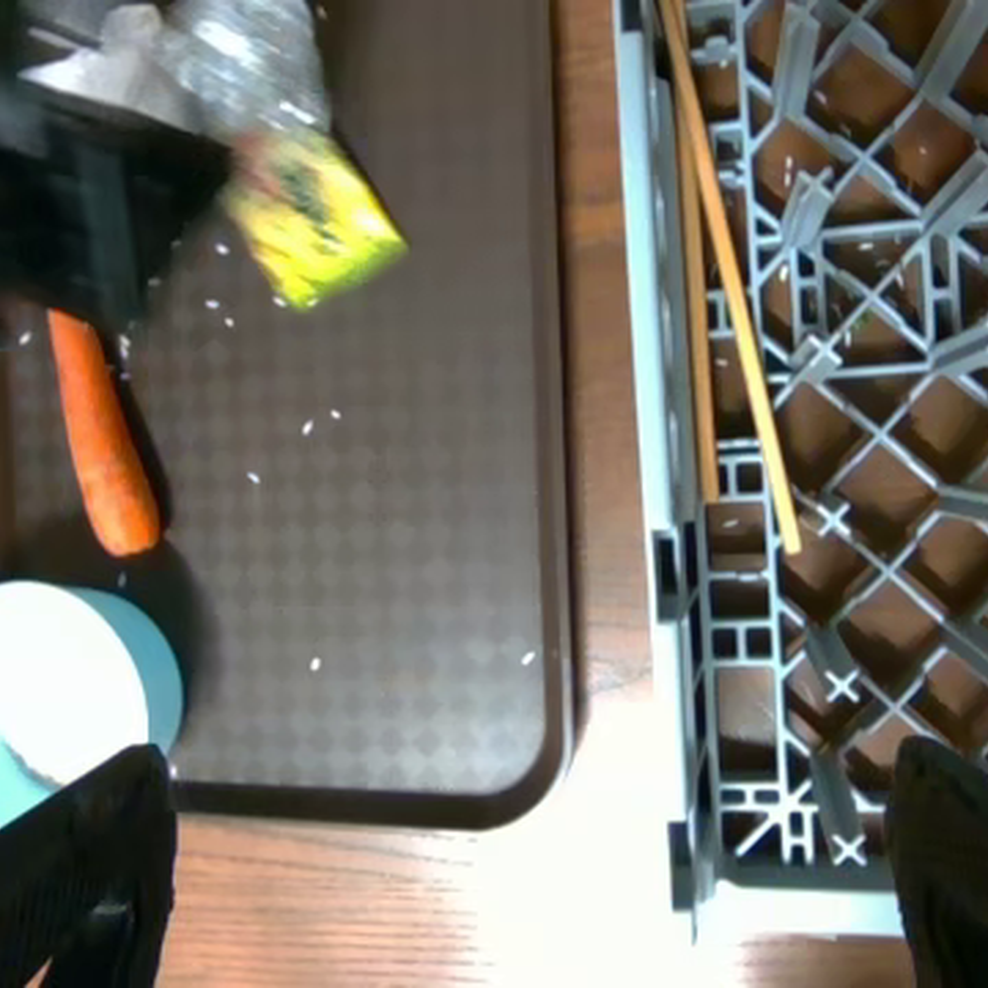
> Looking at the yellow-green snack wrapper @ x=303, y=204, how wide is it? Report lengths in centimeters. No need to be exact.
6
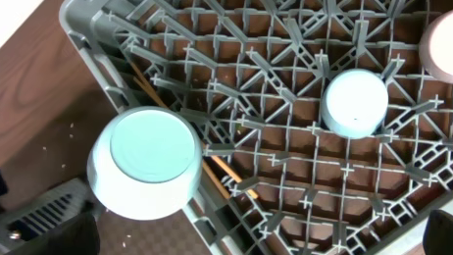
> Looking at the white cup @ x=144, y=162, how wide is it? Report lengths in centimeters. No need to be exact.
11
